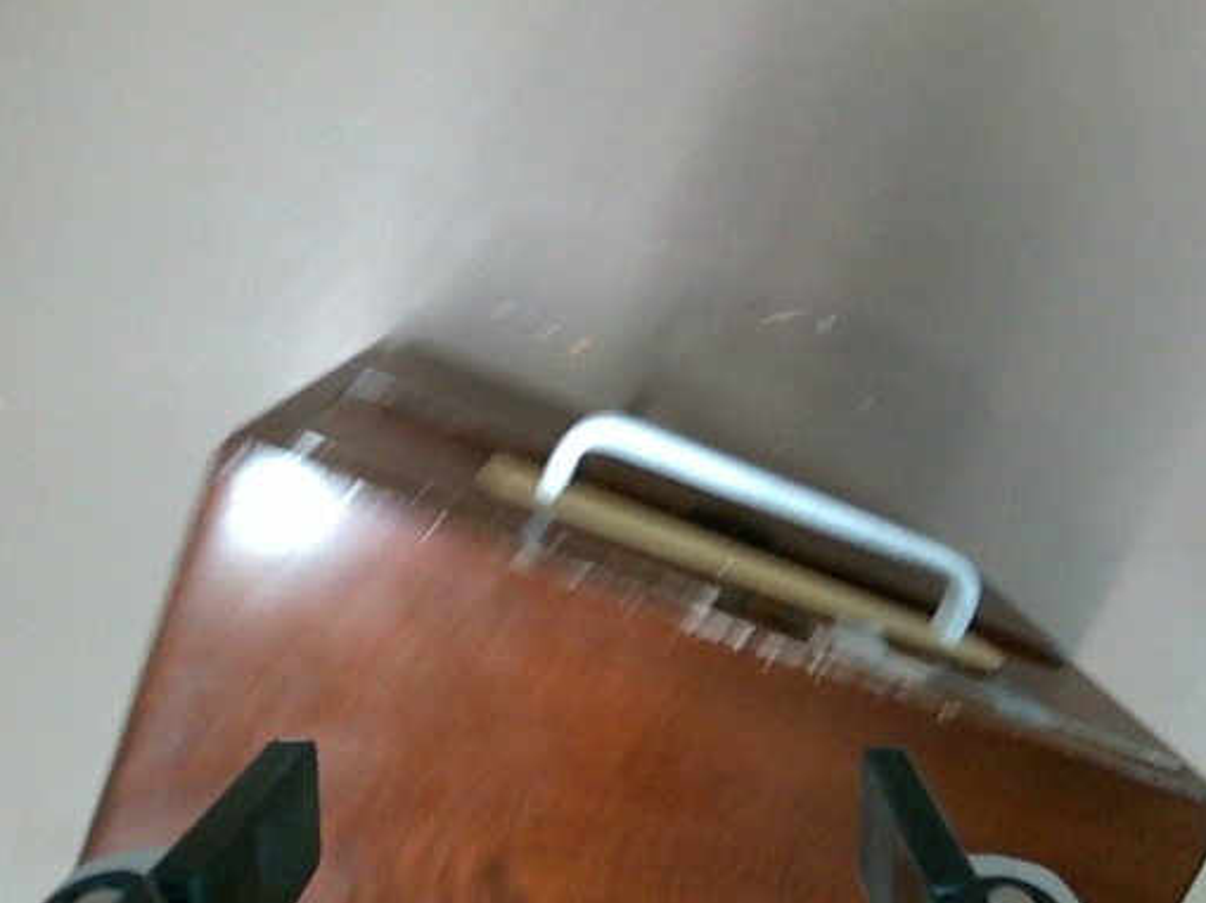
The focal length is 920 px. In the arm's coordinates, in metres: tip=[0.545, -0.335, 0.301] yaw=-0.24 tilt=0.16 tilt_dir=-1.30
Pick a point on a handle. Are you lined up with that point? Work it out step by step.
Handle: pixel (629, 439)
Spot straight below the gripper: (583, 530)
Error right in the picture ≈ 0.017 m
Error up in the picture ≈ 0.021 m
Picture right, in the arm's axes = (cos(yaw), sin(yaw)) = (cos(-0.24), sin(-0.24)) = (0.971, -0.238)
Picture up, in the arm's axes = (-sin(yaw), cos(yaw)) = (0.238, 0.971)
Move = error right × picture right + error up × picture up = 0.017 × (0.971, -0.238) + 0.021 × (0.238, 0.971) = (0.022, 0.016) m
Goal = tip + move = (0.545, -0.335) + (0.022, 0.016) = (0.567, -0.319) m
Length of the move = √(0.022² + 0.016²) = 0.027 m
Lined up (within 0.02 m)? 0.027 ≥ 0.02, so no
